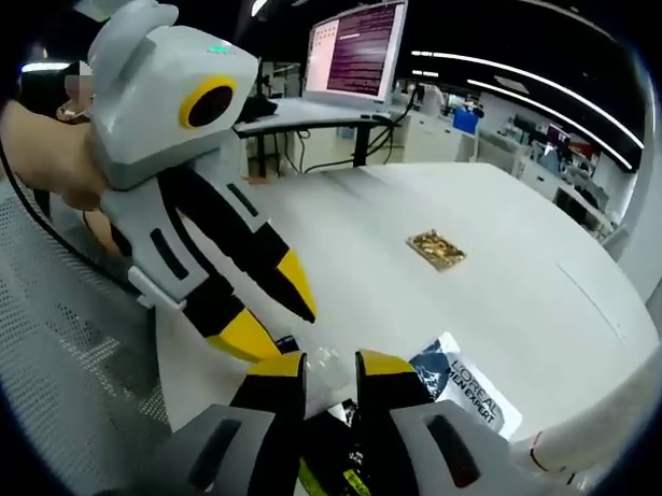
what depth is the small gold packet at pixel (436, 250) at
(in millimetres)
Roughly 274 mm.
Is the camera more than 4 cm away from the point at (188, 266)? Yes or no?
yes
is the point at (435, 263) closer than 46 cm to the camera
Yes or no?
yes
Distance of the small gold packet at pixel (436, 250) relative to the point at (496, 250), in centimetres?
It comes to 12.1 cm.
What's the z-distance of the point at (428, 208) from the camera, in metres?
Estimated at 0.367 m.
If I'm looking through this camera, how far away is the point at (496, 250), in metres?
Approximately 0.287 m.
